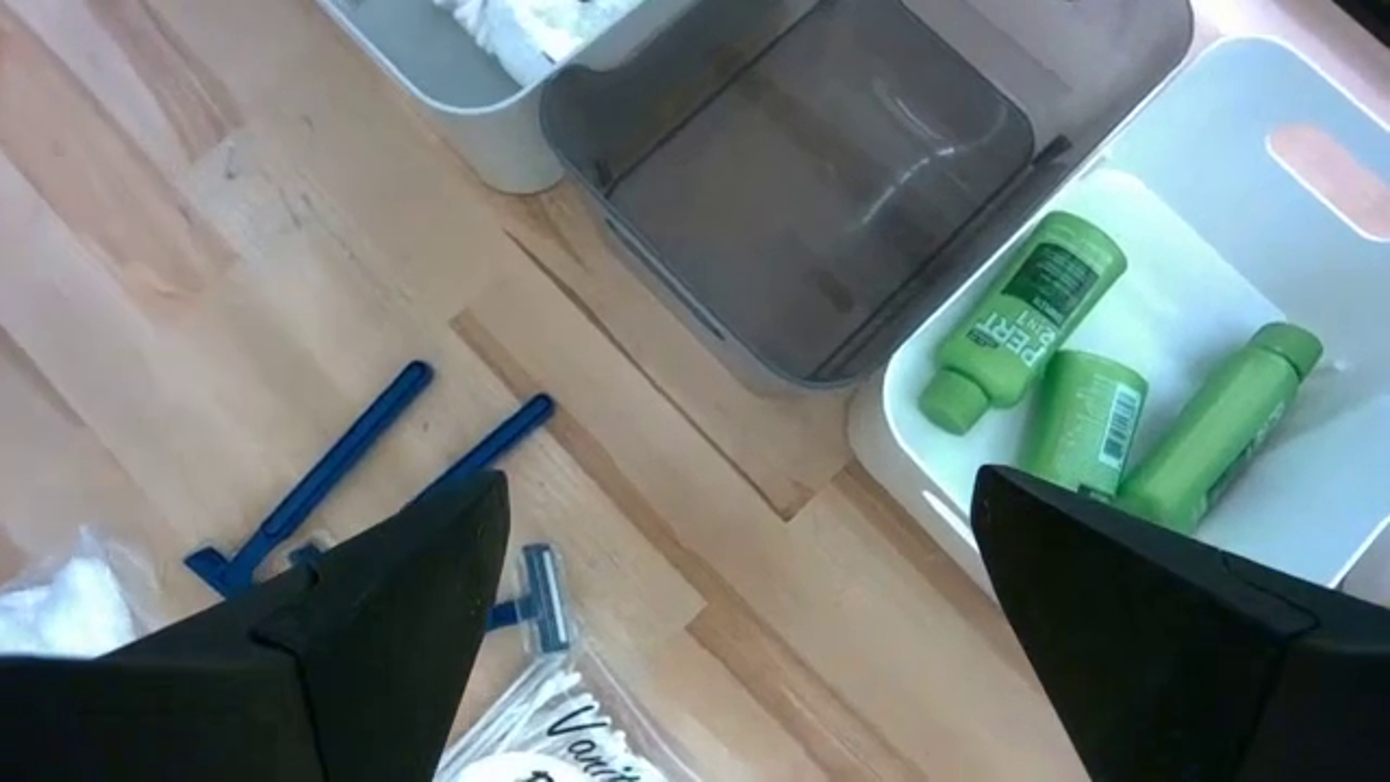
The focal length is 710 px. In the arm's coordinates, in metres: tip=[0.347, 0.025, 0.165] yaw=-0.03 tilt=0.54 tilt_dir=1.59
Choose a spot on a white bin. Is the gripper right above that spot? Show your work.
White bin: pixel (1217, 283)
Where the gripper would land: (730, 515)
Offset right in the image ≈ 0.208 m
Offset up in the image ≈ 0.097 m
Image right, in the arm's axes = (cos(yaw), sin(yaw)) = (cos(-0.03), sin(-0.03)) = (1.000, -0.030)
Image up, in the arm's axes = (-sin(yaw), cos(yaw)) = (0.030, 1.000)
Move = offset right × image right + offset up × image up = 0.208 × (1.000, -0.030) + 0.097 × (0.030, 1.000) = (0.211, 0.091) m
Target = tip + move = (0.347, 0.025) + (0.211, 0.091) = (0.558, 0.116) m
Distance to move = √(0.211² + 0.091²) = 0.230 m
Lined up (within 0.02 m)? 0.230 ≥ 0.02, so no
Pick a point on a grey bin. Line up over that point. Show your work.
Grey bin: pixel (809, 179)
Where the gripper would land: (730, 515)
Offset right in the image ≈ 0.035 m
Offset up in the image ≈ 0.142 m
Image right, in the arm's axes = (cos(yaw), sin(yaw)) = (cos(-0.03), sin(-0.03)) = (1.000, -0.030)
Image up, in the arm's axes = (-sin(yaw), cos(yaw)) = (0.030, 1.000)
Move = offset right × image right + offset up × image up = 0.035 × (1.000, -0.030) + 0.142 × (0.030, 1.000) = (0.039, 0.141) m
Target = tip + move = (0.347, 0.025) + (0.039, 0.141) = (0.386, 0.166) m
Distance to move = √(0.039² + 0.141²) = 0.146 m
Lined up to begin with (within 0.02 m)? 0.146 ≥ 0.02, so no
